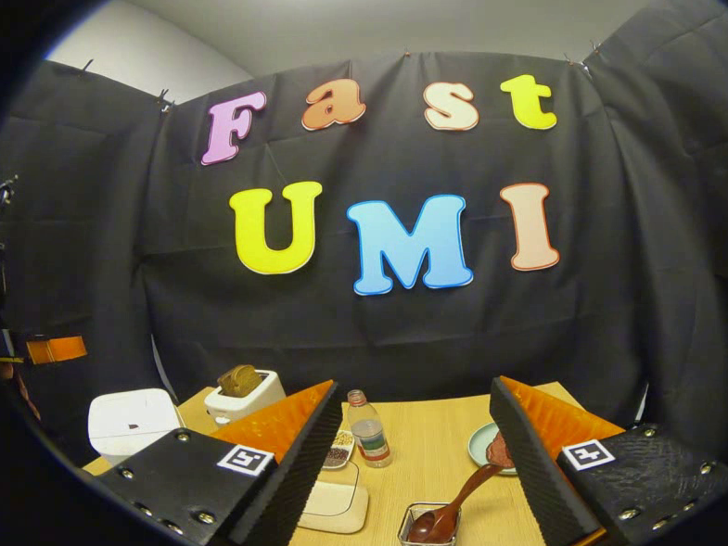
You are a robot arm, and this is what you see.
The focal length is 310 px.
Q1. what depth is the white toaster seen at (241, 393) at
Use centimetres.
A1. ~58.7 centimeters

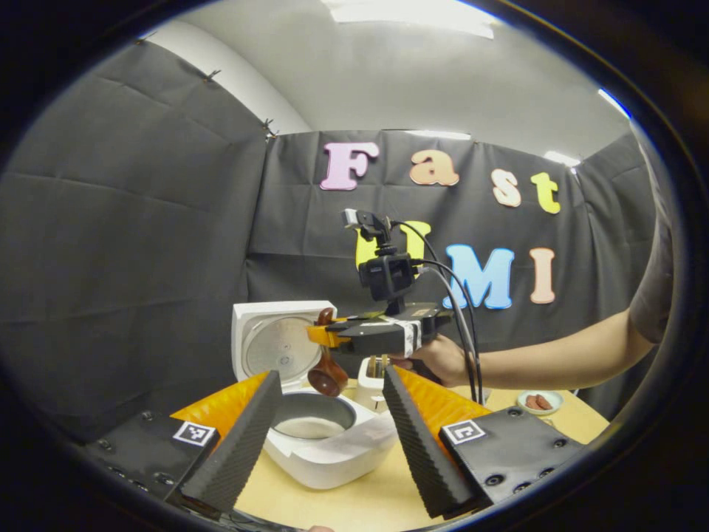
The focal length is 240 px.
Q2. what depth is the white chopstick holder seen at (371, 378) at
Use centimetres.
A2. ~66.0 centimeters

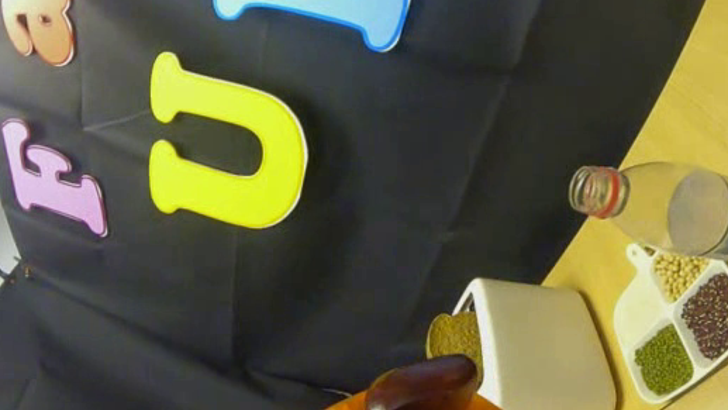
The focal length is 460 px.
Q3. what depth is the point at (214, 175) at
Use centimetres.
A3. ~76.3 centimeters

